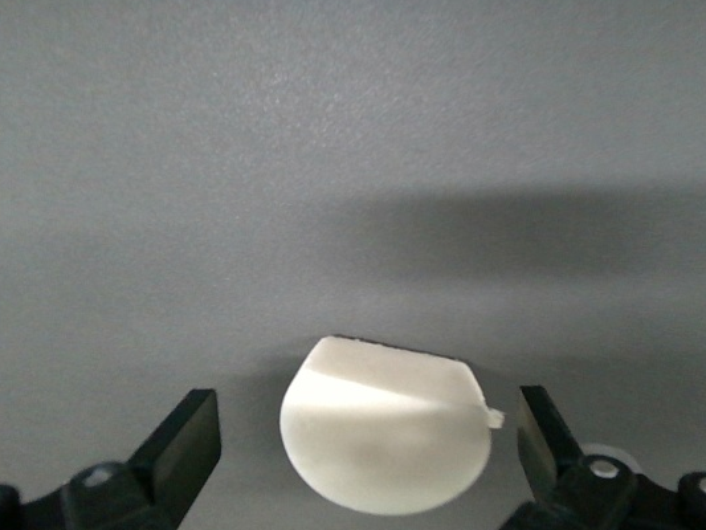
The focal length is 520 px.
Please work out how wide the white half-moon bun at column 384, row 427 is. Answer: about 65 mm
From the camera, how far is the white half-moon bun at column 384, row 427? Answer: about 154 mm
